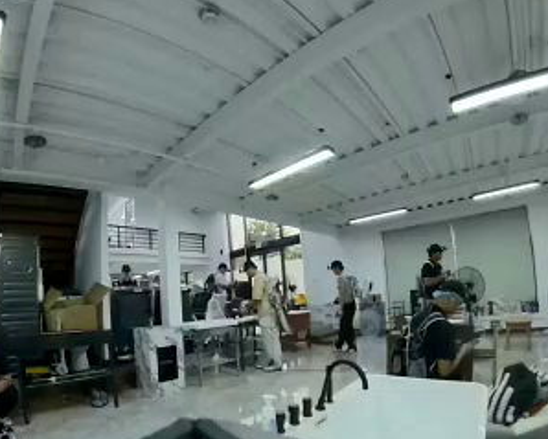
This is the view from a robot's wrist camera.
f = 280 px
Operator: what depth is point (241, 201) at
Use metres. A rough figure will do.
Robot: Depth: 5.19 m.
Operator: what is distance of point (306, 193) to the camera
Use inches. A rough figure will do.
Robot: 211 in, roughly.
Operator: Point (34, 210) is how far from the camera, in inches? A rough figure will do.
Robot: Roughly 121 in from the viewpoint.
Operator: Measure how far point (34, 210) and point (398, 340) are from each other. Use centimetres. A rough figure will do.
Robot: Best guess: 463 cm.
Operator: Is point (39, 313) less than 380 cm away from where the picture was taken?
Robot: yes
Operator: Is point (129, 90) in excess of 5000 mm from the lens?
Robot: no
